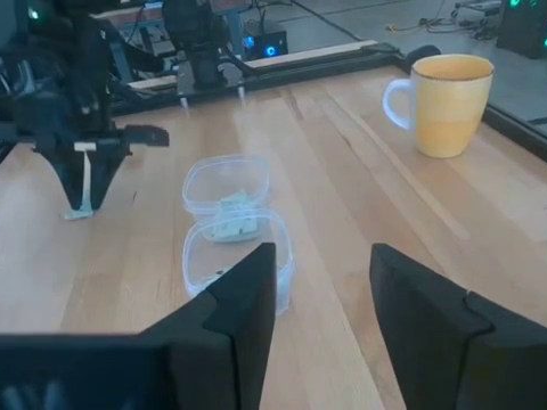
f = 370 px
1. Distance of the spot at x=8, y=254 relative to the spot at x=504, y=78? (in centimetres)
372 cm
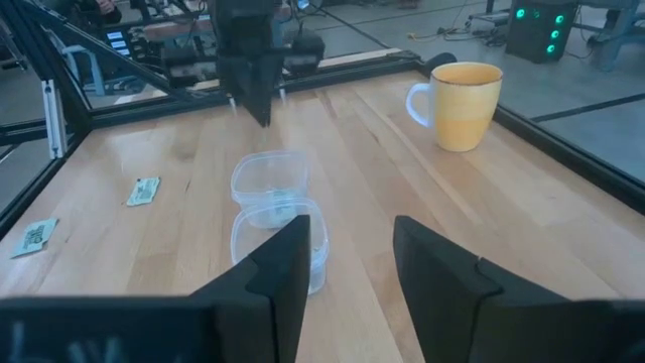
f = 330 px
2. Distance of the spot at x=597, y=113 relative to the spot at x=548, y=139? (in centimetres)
279 cm
